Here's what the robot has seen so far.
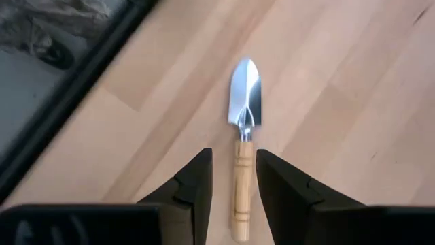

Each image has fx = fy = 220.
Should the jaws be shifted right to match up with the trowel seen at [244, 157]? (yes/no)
Yes
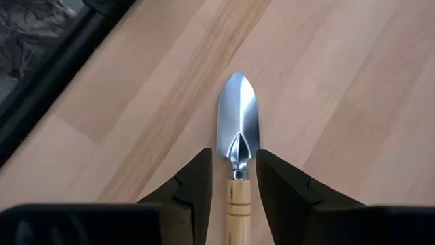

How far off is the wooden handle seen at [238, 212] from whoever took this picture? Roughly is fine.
~15 cm
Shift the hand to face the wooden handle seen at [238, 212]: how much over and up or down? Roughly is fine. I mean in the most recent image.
0 cm to the right, 5 cm down
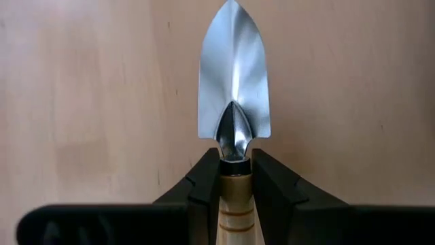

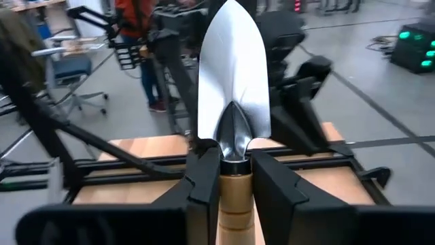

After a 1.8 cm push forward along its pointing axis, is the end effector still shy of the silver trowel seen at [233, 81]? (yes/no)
No
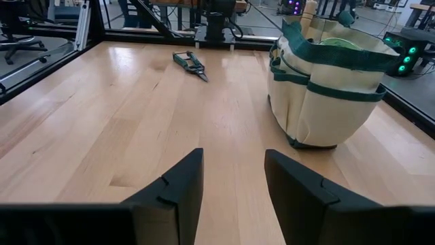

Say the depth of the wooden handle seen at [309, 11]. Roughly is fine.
~32 cm
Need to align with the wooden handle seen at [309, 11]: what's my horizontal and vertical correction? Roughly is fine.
13 cm to the right, 10 cm up
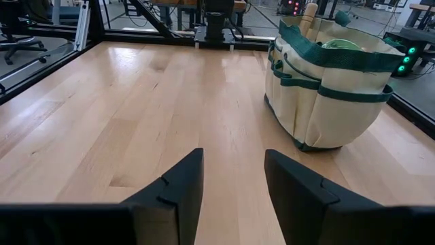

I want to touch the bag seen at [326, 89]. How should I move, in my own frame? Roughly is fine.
11 cm to the right, 0 cm up, 15 cm forward
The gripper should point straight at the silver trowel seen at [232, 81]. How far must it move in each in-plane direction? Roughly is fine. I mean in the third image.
0 cm to the left, 4 cm up
